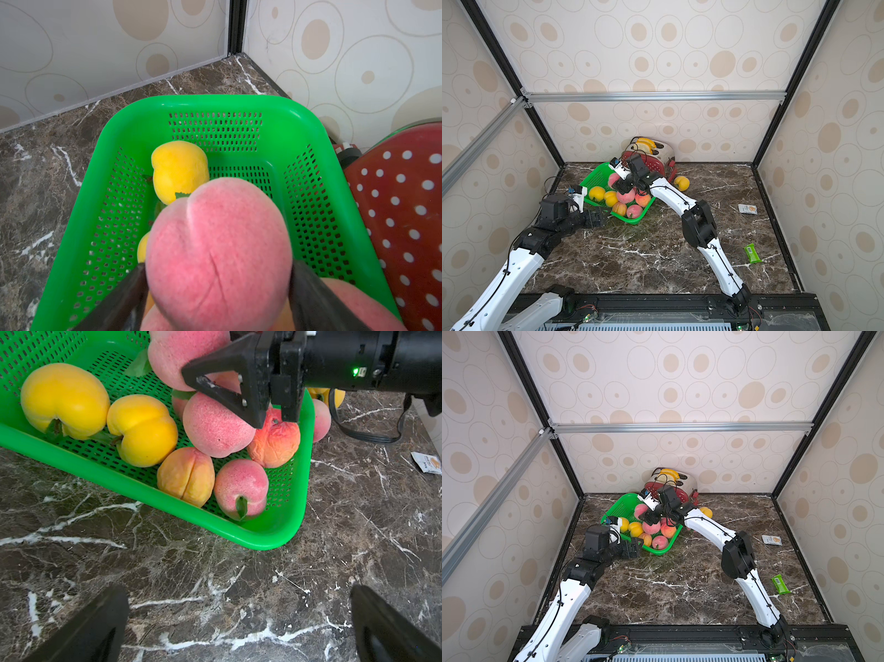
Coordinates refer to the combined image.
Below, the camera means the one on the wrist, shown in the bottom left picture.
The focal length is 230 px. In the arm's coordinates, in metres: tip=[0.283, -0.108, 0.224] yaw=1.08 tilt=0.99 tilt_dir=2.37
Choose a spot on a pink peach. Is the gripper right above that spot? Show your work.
Pink peach: pixel (185, 334)
Going straight down, the gripper lands at: (165, 592)
Error right in the image ≈ -0.033 m, after correcting for the viewing angle (in raw pixels, the point is right of the landing spot)
Error up in the image ≈ 0.178 m
Image right, in the arm's axes = (cos(yaw), sin(yaw)) = (cos(1.08), sin(1.08)) = (0.471, 0.882)
Image up, in the arm's axes = (-sin(yaw), cos(yaw)) = (-0.882, 0.471)
Move = error right * image right + error up * image up = -0.033 * (0.471, 0.882) + 0.178 * (-0.882, 0.471) = (-0.173, 0.055) m
Goal = tip + move = (0.283, -0.108) + (-0.173, 0.055) = (0.110, -0.053) m
Length of the move = sqrt((-0.173)^2 + 0.055^2) = 0.182 m
Lined up (within 0.02 m)? 0.182 >= 0.02, so no
